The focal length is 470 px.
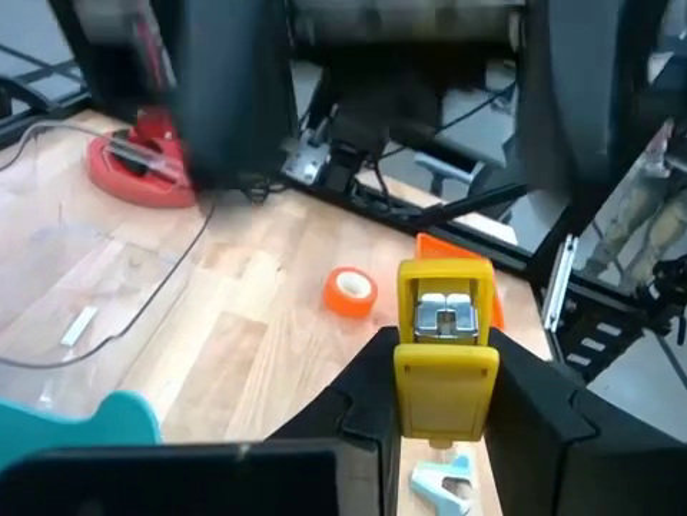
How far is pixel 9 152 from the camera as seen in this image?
1.821 ft

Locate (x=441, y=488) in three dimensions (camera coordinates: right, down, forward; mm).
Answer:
(82, 193, 378)

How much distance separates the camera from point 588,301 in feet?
2.428

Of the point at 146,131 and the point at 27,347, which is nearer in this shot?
the point at 27,347

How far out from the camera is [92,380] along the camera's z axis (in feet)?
1.245

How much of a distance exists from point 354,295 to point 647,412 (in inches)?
78.69

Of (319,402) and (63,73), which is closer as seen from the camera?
(319,402)

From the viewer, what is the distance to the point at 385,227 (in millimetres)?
718

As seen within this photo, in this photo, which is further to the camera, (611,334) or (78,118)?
(611,334)

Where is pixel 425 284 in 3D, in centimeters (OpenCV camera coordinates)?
(1.6, 0.5, 8.6)

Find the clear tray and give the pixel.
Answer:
(62, 273)

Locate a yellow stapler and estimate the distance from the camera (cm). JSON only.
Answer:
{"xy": [445, 344], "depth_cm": 8.0}

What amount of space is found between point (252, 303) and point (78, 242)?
178mm

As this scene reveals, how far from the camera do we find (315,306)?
1.729ft

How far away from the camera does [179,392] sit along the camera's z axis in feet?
1.292

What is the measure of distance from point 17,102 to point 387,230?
1.639ft

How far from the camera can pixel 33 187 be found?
52.6 cm

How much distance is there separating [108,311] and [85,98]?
14.94 inches

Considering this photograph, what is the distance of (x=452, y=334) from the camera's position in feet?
0.265

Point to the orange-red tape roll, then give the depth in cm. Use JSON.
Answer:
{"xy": [349, 291], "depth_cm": 53.3}
